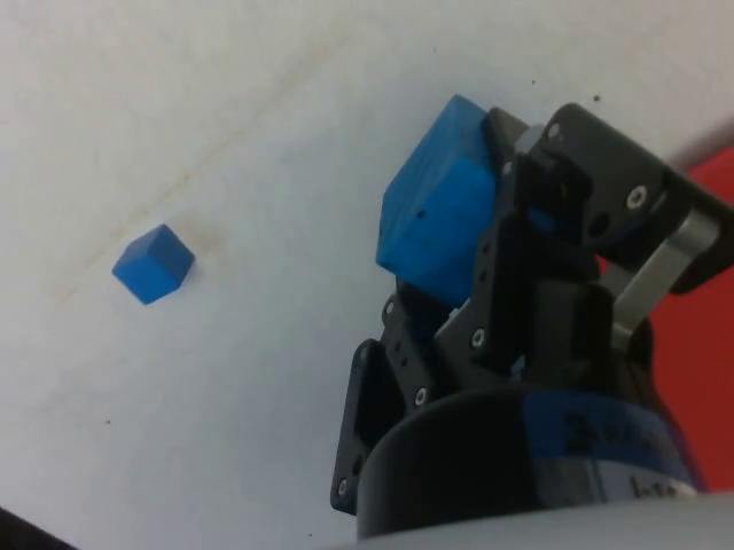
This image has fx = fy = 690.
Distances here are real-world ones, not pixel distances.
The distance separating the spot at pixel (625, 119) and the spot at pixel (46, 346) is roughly 0.38 meters.
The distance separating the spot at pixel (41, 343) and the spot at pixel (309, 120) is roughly 0.25 meters.
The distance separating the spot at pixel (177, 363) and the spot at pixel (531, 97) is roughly 0.28 meters.
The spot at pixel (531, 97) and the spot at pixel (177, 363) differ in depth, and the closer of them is the spot at pixel (531, 97).
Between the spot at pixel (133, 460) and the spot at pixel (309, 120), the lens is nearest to the spot at pixel (309, 120).
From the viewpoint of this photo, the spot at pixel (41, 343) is 0.47 meters away.
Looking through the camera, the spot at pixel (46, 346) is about 0.47 meters away.
